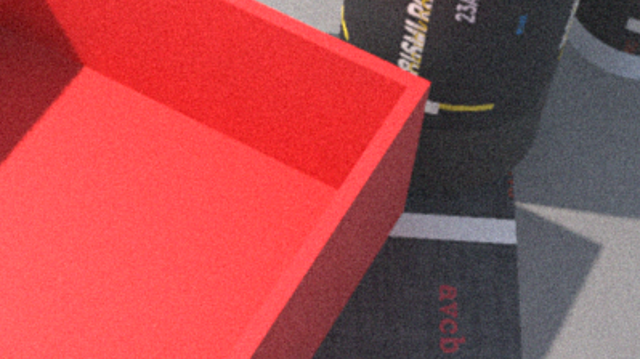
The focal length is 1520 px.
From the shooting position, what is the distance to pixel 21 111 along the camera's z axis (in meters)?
0.617

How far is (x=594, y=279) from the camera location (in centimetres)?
59.5

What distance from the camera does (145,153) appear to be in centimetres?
61.0

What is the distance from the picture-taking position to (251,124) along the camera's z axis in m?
0.602

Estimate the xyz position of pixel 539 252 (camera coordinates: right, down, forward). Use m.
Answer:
(0.087, 0.029, 0.600)

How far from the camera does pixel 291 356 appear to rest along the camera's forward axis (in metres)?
0.529

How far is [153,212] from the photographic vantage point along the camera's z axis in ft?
1.949

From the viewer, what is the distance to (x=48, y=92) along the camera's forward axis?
24.55 inches

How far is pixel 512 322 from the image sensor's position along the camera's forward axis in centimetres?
58.1

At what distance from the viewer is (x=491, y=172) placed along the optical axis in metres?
0.611
